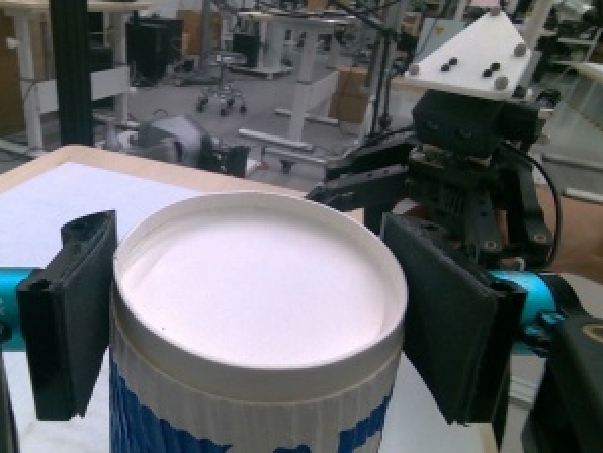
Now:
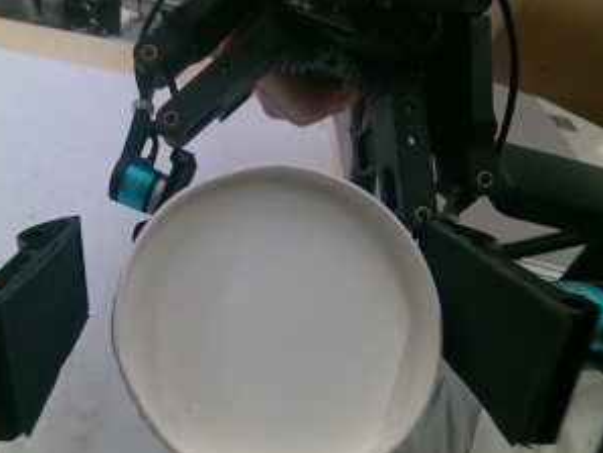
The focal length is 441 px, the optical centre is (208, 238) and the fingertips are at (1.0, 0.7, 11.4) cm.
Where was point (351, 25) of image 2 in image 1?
[442, 165]
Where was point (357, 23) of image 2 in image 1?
[446, 164]
